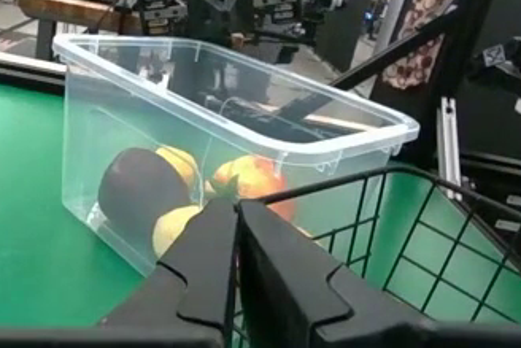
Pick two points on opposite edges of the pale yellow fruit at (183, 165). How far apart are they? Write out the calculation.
Actual size ≈ 2.8 cm
Opposite edges: (166, 147), (196, 178)
Size in pixels = √((196 − 166)² + (178 − 147)²) = 43 px
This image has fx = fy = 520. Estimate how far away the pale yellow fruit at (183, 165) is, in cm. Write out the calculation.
Distance from the camera = focal length × actual size / size in pixels = 520 × 2.8 / 43 = 33.9 cm
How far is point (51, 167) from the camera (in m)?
0.529
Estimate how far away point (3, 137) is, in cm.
57.3
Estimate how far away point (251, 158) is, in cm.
28.3
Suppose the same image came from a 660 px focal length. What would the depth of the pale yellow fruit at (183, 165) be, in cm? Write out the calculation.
Distance from the camera = focal length × actual size / size in pixels = 660 × 2.8 / 43 = 43.0 cm
